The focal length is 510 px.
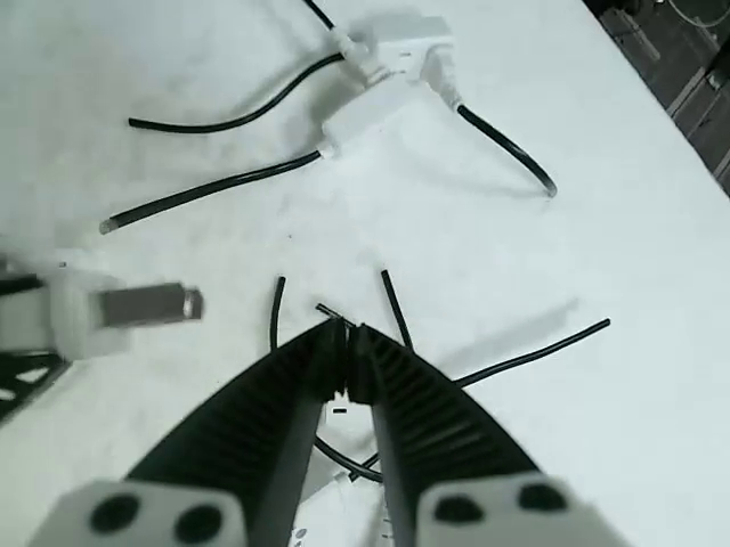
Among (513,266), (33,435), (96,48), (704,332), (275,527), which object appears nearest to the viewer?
(275,527)

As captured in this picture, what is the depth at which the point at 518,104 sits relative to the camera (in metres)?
0.342

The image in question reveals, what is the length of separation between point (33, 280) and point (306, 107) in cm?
22.6

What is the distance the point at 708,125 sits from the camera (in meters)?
1.420

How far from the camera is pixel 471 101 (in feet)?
1.075

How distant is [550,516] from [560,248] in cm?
28.9

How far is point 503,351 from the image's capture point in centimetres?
31.0

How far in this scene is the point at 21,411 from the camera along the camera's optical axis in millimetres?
218

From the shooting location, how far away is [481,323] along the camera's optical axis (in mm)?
308

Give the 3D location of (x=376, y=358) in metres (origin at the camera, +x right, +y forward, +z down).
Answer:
(0.000, 0.112, 0.018)

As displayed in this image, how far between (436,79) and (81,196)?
0.196 meters

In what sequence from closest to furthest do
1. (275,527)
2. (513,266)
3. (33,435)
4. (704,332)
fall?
(275,527) < (33,435) < (513,266) < (704,332)

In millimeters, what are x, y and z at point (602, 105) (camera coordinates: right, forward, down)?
(161, 371, -121)

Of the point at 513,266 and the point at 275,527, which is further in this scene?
the point at 513,266

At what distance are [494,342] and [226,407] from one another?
0.235m

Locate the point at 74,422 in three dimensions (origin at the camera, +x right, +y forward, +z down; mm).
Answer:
(-132, 225, 65)

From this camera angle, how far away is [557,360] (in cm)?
32.4

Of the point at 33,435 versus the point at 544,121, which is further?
the point at 544,121

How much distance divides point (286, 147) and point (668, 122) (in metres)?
0.300

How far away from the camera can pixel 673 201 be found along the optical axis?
0.384 m

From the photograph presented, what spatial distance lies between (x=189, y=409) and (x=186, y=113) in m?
0.147

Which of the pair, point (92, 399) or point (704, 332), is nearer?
point (92, 399)

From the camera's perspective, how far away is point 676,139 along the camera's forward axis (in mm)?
396
